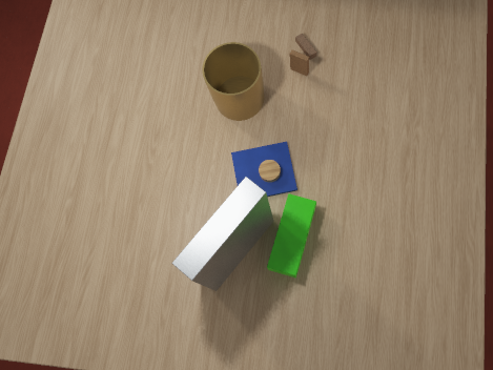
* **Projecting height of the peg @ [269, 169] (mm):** 17 mm
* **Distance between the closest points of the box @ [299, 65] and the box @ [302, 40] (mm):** 28 mm
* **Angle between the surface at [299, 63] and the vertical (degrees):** 1 deg
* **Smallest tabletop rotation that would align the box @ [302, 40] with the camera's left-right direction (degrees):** 57 deg
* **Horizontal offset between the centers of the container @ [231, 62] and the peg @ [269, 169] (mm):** 184 mm
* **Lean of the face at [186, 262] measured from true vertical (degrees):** 90 deg
